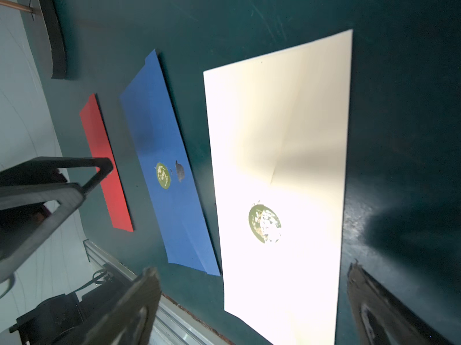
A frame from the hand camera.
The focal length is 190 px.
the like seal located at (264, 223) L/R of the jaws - right
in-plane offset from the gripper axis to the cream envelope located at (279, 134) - right 1.9 centimeters; up 5.0 centimeters
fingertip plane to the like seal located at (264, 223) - 5.5 centimeters
